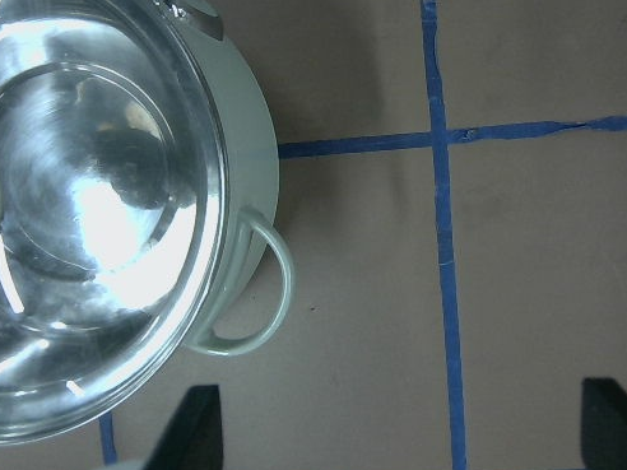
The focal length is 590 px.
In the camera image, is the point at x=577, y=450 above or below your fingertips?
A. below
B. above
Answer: A.
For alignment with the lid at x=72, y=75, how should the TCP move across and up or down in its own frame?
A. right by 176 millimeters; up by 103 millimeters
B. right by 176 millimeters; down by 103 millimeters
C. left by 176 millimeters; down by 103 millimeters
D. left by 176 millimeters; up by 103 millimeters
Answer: D.
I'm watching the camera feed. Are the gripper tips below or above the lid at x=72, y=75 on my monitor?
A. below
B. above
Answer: A.
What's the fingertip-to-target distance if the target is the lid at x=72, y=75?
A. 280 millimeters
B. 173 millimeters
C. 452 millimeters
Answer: A.
